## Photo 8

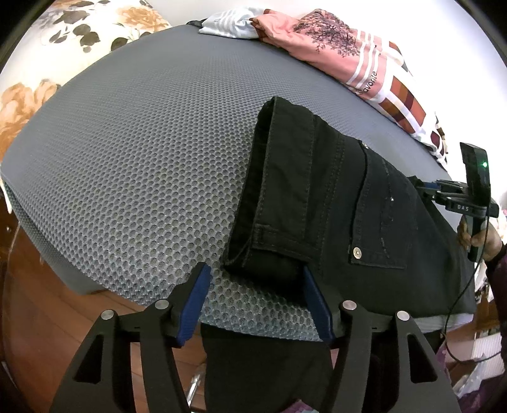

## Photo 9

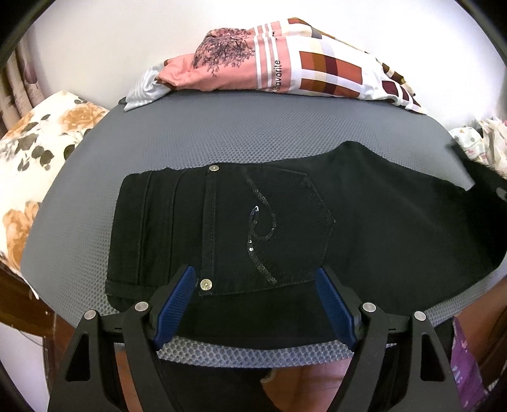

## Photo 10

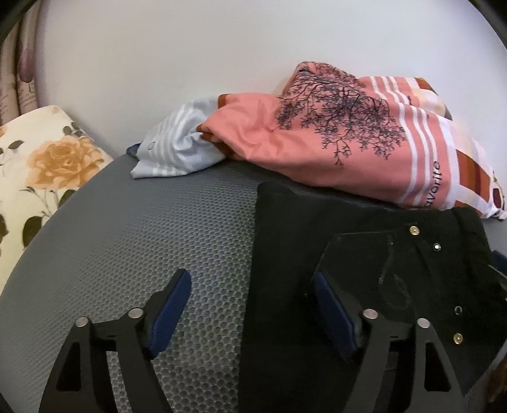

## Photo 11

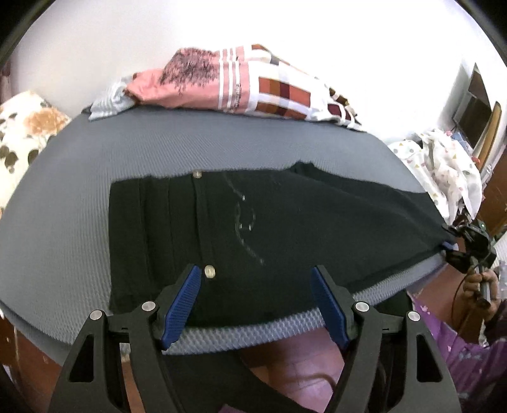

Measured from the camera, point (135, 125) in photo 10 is 39.7 centimetres away.
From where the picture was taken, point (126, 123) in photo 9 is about 36.6 centimetres away.
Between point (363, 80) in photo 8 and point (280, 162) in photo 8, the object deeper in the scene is point (363, 80) in photo 8.
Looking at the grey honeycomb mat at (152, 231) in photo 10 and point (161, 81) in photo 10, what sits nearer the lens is the grey honeycomb mat at (152, 231) in photo 10.
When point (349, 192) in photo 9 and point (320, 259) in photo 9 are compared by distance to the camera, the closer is point (320, 259) in photo 9.
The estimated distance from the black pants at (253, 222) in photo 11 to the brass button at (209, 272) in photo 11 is 7.2 centimetres.
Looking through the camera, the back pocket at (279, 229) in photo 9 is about 17.3 centimetres away.
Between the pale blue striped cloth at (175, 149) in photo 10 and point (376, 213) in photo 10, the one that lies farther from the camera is the pale blue striped cloth at (175, 149) in photo 10.
